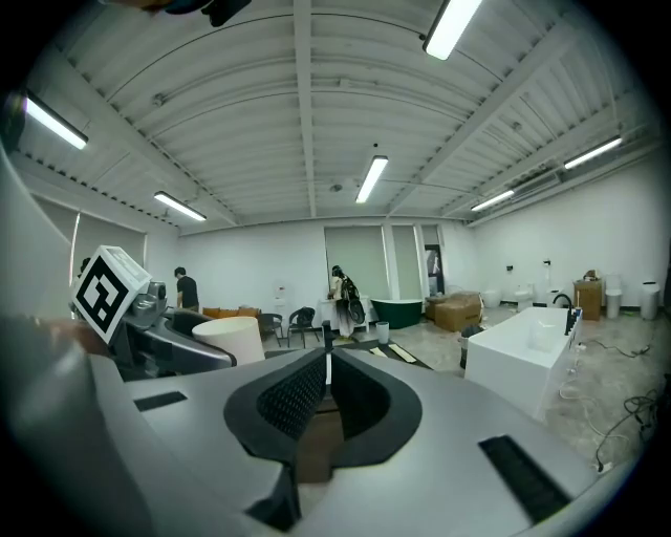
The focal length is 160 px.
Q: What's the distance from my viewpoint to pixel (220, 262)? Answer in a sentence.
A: In this image, the depth of pixel (220, 262) is roughly 3.33 m.
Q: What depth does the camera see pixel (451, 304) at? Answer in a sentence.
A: Pixel (451, 304) has a depth from the camera of 2.66 m.
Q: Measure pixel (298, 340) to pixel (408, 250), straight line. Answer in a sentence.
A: As the crow flies, pixel (298, 340) to pixel (408, 250) is 3.48 m.
